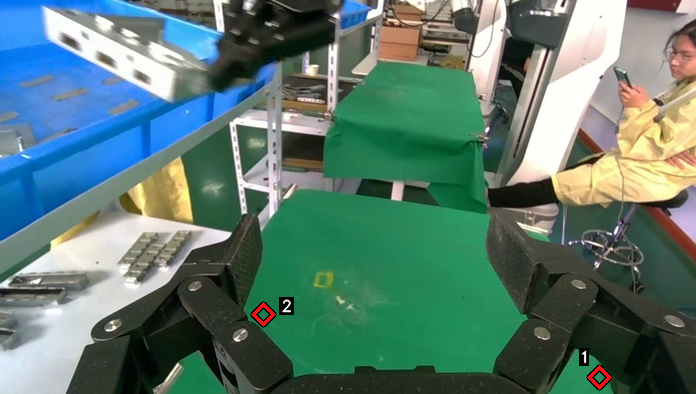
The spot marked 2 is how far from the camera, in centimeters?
approximately 49.6 cm
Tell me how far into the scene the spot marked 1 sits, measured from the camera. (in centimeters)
approximately 43.0 cm
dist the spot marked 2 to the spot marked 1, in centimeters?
approximately 43.3 cm
